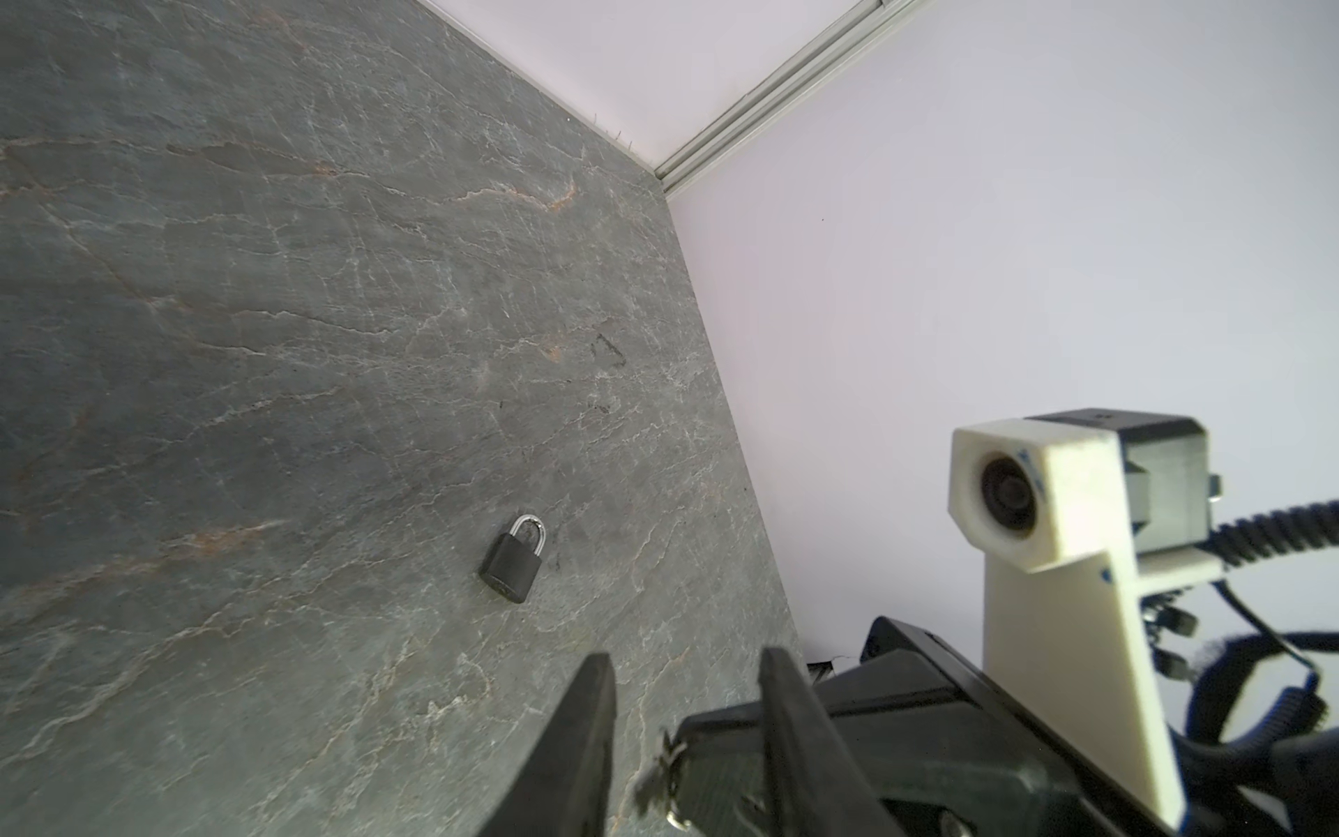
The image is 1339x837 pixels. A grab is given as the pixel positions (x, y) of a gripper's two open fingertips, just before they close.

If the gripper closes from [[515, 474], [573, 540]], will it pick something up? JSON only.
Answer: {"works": false, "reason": "misses"}

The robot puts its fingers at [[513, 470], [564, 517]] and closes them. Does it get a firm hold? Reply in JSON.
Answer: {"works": false, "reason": "misses"}

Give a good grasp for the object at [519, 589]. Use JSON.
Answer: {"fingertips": [[483, 528], [544, 576]]}

